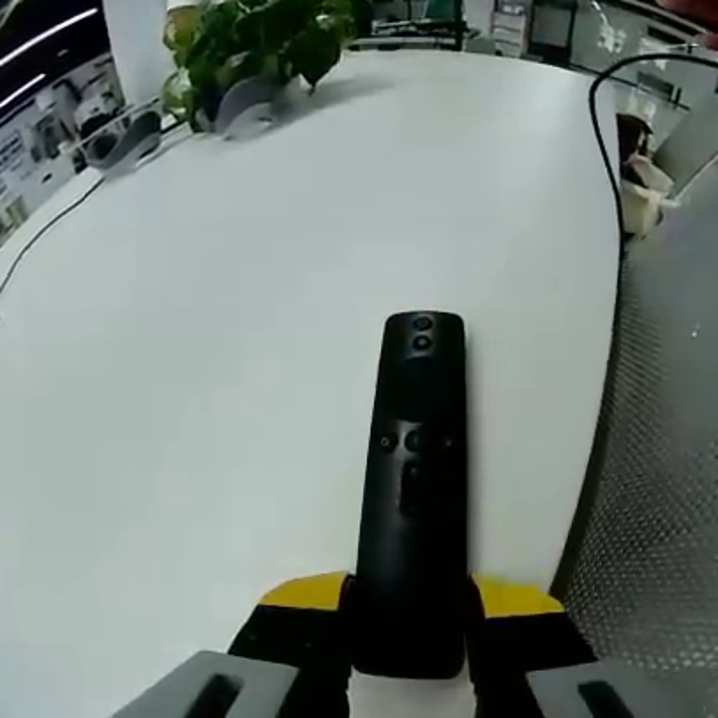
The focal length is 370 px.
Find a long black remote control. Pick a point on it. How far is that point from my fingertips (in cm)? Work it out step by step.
Where the fingertips would meet: pixel (407, 534), depth ≈ 12.4 cm
Long black remote control: pixel (408, 590), depth ≈ 10.3 cm
Forward = object depth - fingertip depth = 10.3 - 12.4 = -2.1 cm
Right of the fingertips ≈ 0.1 cm
Down from the fingertips ≈ 1.1 cm
Straight-line distance = √(forward² + right² + down²) = √((-2.1)² + 0.1² + 1.1²) = 2.4 cm
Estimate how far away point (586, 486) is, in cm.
14.1
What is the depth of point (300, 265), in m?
0.21
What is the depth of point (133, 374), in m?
0.17
